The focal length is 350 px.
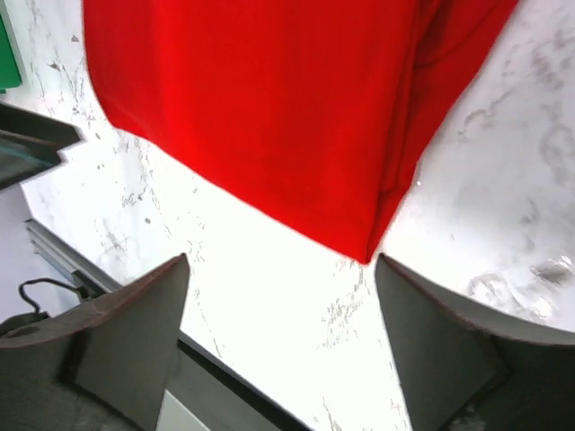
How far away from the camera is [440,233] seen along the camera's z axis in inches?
6.87

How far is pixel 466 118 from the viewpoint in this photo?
14.9 centimetres

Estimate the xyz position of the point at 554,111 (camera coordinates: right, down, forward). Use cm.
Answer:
(10.1, -3.9, 13.0)

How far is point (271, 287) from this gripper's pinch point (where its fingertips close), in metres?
0.132

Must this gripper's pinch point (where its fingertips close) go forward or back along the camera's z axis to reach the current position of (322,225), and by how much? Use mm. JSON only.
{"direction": "forward", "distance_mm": 55}

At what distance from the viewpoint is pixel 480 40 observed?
13.1 cm

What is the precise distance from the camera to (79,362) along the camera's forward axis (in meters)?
0.071

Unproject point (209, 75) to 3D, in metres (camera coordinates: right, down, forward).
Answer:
(-0.043, -0.079, 0.197)

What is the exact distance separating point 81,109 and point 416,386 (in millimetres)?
404

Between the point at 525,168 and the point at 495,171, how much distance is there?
0.011 m

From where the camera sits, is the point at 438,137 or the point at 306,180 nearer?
the point at 438,137

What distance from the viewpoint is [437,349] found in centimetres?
9.1

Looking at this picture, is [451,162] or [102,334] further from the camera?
[451,162]

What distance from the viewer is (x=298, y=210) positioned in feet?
0.679

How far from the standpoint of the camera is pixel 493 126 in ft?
0.472

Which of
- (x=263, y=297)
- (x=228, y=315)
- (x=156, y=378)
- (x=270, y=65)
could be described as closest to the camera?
(x=156, y=378)

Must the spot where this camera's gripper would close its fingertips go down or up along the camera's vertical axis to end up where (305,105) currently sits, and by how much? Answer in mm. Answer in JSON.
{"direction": "up", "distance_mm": 75}

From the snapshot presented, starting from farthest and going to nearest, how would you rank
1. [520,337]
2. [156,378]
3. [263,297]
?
[263,297]
[156,378]
[520,337]

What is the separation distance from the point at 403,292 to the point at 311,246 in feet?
0.392

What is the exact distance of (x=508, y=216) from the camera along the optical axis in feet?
0.500

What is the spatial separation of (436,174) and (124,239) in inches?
14.70

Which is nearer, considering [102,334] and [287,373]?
[102,334]

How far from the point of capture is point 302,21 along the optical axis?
15.8cm

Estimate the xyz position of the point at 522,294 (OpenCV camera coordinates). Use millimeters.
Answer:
(109, 36, 161)

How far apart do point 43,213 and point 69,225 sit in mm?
112

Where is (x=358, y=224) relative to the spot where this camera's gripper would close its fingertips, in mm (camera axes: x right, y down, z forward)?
(41, -16, 40)

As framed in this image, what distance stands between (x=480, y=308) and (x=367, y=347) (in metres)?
0.159
